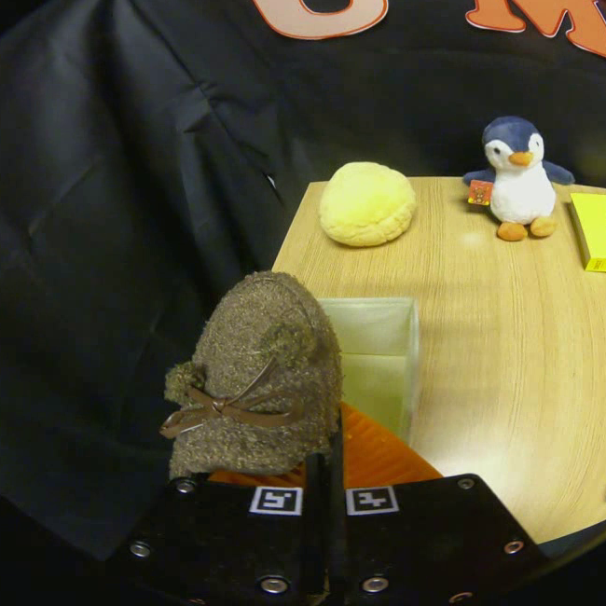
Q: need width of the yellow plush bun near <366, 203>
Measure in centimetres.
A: 15.5 centimetres
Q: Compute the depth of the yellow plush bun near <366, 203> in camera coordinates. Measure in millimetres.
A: 457 millimetres
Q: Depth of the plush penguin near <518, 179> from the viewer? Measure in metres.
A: 0.382 metres
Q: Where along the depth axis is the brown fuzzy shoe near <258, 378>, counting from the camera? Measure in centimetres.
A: 11.2 centimetres
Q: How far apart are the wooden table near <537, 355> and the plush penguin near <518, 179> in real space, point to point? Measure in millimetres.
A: 302 millimetres
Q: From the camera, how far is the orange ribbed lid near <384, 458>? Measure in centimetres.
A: 9.1 centimetres
